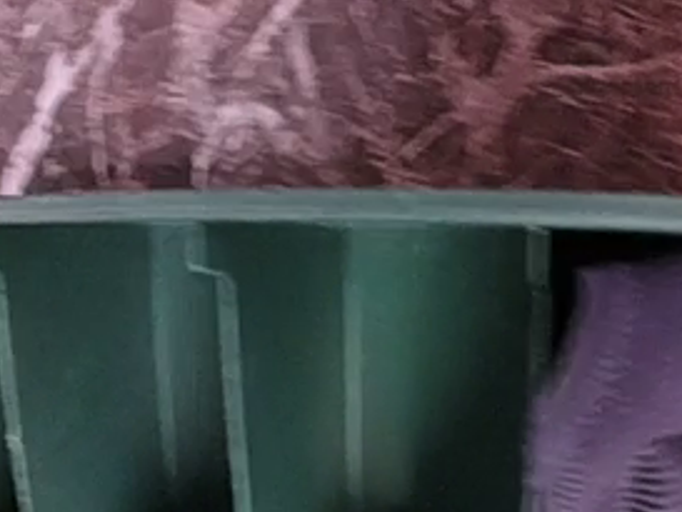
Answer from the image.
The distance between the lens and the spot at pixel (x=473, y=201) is 126mm.
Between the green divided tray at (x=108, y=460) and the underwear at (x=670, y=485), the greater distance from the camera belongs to the green divided tray.
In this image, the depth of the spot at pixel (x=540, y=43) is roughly 199mm.
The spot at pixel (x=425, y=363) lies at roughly 217mm from the camera.
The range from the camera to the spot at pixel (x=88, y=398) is 212mm.
